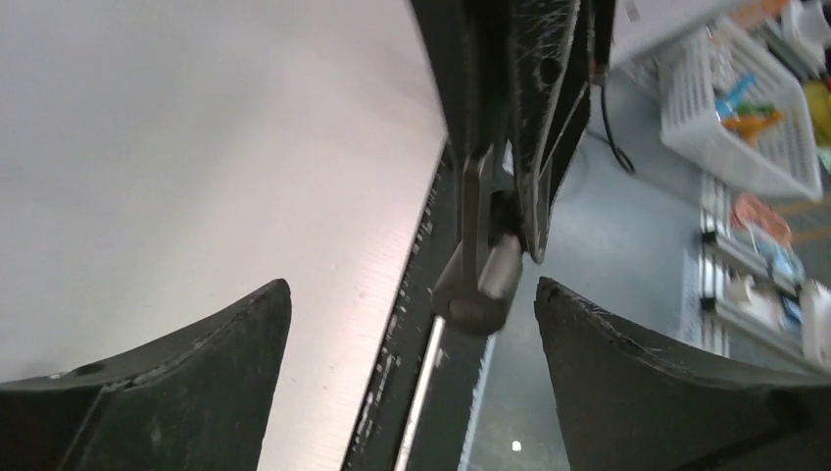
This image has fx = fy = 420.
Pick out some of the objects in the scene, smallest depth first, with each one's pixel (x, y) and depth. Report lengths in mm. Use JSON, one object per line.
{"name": "orange plastic toy", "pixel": [749, 128], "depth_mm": 727}
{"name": "white plastic basket", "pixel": [784, 161], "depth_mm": 799}

